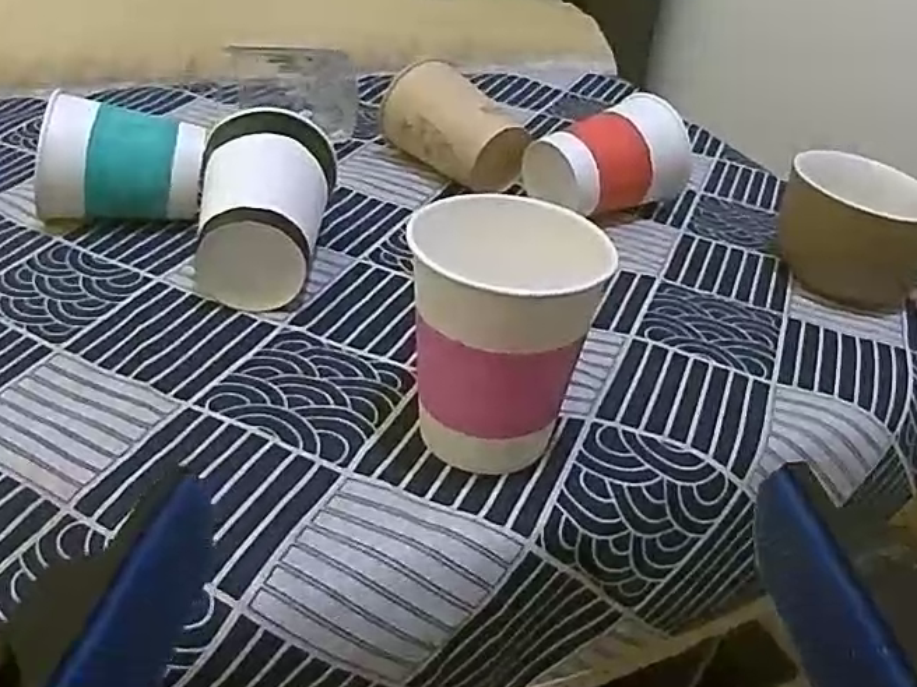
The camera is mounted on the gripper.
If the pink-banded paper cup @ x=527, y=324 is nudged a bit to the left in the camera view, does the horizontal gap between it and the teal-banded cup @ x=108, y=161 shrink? yes
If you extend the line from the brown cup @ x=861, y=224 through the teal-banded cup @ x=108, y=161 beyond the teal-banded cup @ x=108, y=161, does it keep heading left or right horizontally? left
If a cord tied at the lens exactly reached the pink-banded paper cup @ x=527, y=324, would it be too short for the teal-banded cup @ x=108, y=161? yes
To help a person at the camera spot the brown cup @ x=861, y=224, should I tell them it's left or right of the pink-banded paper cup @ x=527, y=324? right
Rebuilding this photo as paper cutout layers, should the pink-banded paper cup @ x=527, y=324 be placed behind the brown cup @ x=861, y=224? no
